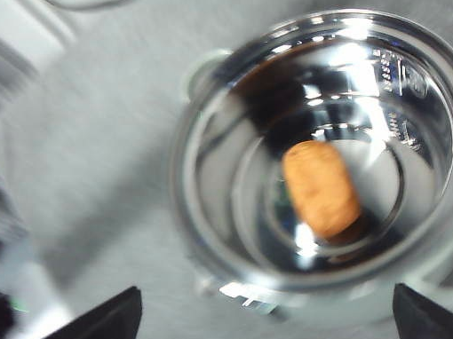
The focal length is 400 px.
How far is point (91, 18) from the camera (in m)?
0.67
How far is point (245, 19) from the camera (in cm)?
55.1
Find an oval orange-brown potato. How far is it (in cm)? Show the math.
Position in the image: (316, 174)
Edges: (303, 142), (337, 234)
Size in the image = sqrt((337 - 303)**2 + (234 - 142)**2) = 98 px
Physical size ~ 8.5 cm
Depth = focal length * physical size / size in the image = 400 * 8.5 / 98 = 34.7 cm
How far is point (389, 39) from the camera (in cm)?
30.1
